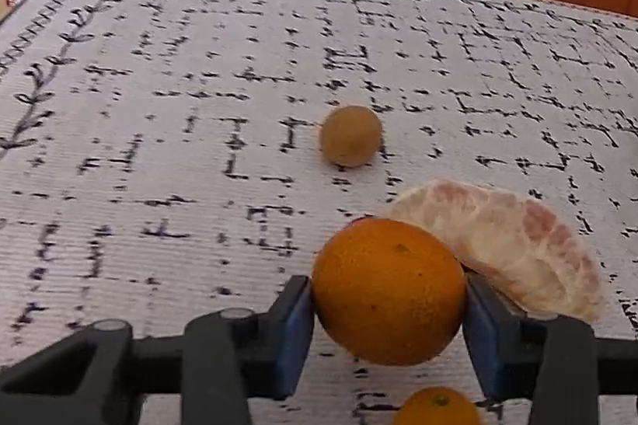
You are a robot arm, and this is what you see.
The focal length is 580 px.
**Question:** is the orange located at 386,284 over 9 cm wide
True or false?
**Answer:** False

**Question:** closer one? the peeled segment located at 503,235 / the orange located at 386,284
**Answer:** The orange

